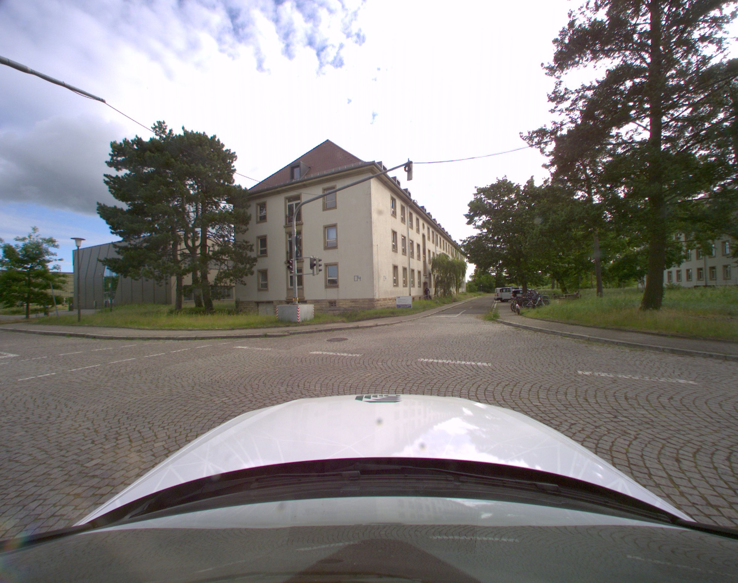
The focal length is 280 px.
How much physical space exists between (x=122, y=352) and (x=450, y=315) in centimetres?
1553

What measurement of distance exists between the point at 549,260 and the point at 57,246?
46681 mm

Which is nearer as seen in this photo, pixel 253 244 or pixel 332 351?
pixel 332 351

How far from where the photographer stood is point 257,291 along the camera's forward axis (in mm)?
28806

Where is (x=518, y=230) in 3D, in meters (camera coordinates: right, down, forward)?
(12.96, -5.25, 24.83)

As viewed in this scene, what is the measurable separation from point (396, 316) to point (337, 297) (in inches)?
319

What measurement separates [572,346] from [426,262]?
32501 mm

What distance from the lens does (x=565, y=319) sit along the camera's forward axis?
11.8m

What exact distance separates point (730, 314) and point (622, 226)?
5.77 metres

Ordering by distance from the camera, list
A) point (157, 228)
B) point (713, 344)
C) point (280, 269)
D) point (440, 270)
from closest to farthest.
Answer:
point (713, 344)
point (157, 228)
point (280, 269)
point (440, 270)

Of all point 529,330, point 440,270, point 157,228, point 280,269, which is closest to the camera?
point 529,330

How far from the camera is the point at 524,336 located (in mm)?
9070

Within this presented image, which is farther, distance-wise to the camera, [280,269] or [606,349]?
[280,269]

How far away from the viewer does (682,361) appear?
564 centimetres

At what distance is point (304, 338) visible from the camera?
10624 millimetres

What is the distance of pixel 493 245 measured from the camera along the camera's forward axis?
94.0 ft

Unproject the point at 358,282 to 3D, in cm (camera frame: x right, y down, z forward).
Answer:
(-137, -62, 2377)

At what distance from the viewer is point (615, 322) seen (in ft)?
32.9

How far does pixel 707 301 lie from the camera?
42.9 ft

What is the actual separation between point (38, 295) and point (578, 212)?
37.4 m

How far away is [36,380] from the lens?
5589mm

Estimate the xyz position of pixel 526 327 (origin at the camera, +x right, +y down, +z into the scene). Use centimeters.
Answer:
(622, 153, 1129)
